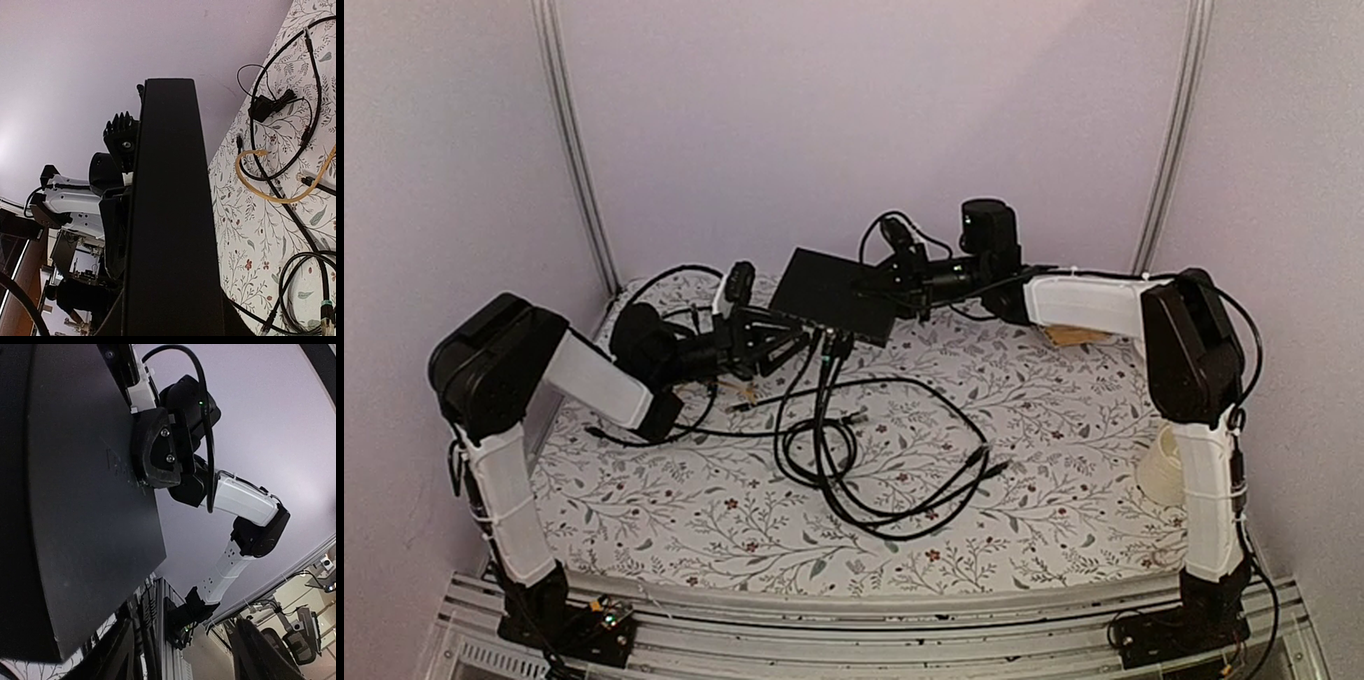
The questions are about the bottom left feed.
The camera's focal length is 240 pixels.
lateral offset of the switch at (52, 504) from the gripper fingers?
1.0 inches to the left
